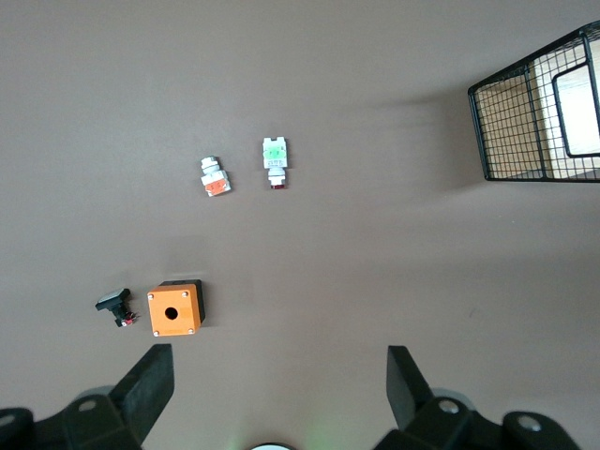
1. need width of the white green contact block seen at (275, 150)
Around 3.8 cm.
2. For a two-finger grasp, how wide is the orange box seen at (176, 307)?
Around 8.5 cm.
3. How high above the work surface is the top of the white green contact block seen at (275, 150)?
Around 3.0 cm.
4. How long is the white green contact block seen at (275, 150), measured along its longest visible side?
Around 8.0 cm.
